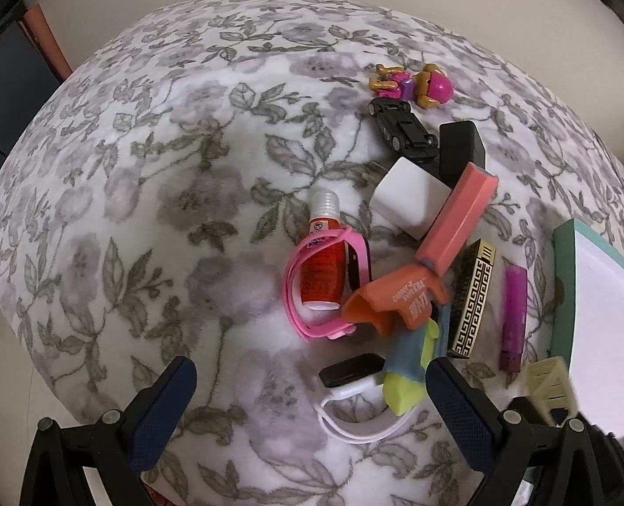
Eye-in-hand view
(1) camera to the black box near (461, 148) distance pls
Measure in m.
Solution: Close to 0.164 m.
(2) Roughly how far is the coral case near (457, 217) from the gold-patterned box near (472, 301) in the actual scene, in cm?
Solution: Around 5.4 cm.
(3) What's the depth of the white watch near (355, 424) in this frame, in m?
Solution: 0.140 m.
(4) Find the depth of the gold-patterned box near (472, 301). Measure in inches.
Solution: 5.8 in, roughly.
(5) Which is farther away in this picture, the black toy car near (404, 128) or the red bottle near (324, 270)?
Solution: Looks like the black toy car.
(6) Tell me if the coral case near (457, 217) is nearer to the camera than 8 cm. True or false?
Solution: false
